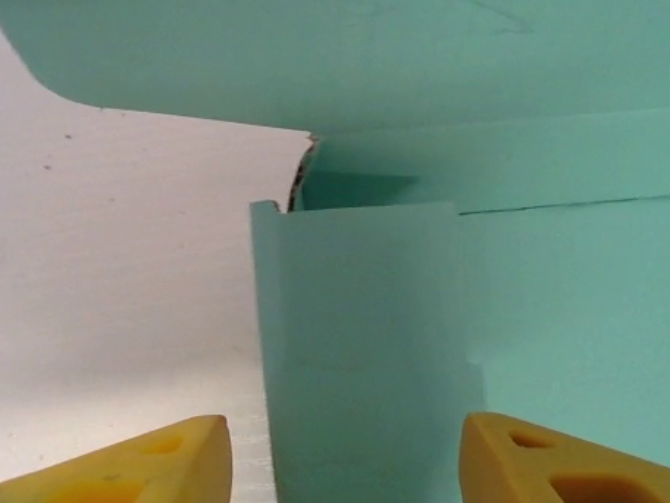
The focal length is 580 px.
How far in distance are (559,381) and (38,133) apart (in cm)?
13.6

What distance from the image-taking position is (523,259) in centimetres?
13.9

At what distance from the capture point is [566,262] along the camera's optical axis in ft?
0.460

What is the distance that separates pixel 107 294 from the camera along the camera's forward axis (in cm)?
13.3

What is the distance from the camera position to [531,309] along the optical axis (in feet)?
0.458

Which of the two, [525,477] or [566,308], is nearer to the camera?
[525,477]

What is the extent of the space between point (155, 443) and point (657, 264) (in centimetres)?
12.4

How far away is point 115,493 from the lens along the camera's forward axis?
0.072m

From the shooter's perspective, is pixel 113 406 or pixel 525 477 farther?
pixel 113 406

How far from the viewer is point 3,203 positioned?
13.1cm

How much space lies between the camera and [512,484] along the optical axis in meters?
0.070

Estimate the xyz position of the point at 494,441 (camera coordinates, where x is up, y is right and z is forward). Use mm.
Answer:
(-26, 22, 79)

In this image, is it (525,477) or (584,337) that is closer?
(525,477)

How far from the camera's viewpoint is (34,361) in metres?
0.132

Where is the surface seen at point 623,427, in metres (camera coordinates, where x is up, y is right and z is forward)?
(-0.043, 0.071, 0.141)

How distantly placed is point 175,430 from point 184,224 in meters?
0.060

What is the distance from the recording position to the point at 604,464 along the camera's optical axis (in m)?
0.073

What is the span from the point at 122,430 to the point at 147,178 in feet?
0.190

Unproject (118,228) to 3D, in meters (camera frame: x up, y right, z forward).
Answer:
(0.005, -0.050, 0.133)

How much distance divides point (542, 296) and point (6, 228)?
0.416 feet

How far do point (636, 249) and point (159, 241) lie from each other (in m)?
0.116
